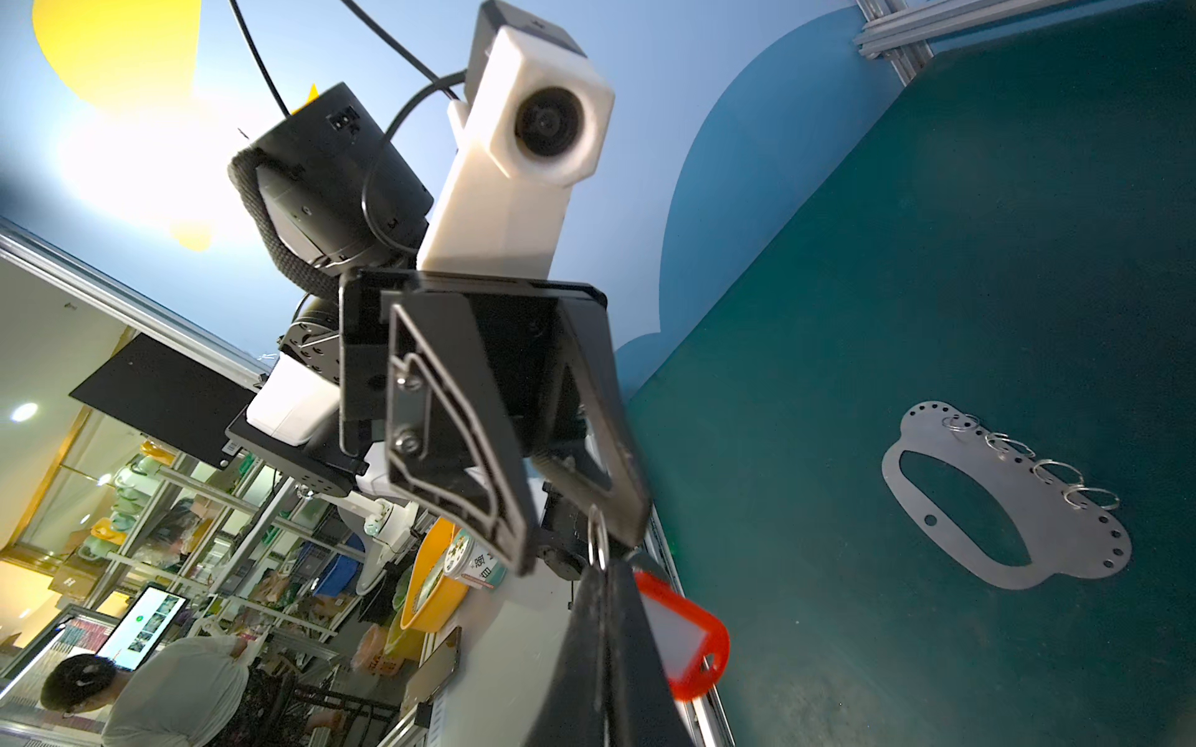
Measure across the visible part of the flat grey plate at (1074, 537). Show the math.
Real span: about 9.2 cm
Edges: (973, 574), (1034, 452)
Span in pixels = sqrt((1034 - 973)^2 + (574 - 452)^2) = 136 px
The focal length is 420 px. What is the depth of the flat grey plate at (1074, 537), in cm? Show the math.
Depth = focal length * real span / span in pixels = 420 * 9.2 / 136 = 28.4 cm
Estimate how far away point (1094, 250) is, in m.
0.335
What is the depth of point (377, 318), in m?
0.163
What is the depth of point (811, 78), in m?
0.652
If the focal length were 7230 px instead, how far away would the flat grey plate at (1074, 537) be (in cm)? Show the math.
Depth = focal length * real span / span in pixels = 7230 * 9.2 / 136 = 489.1 cm
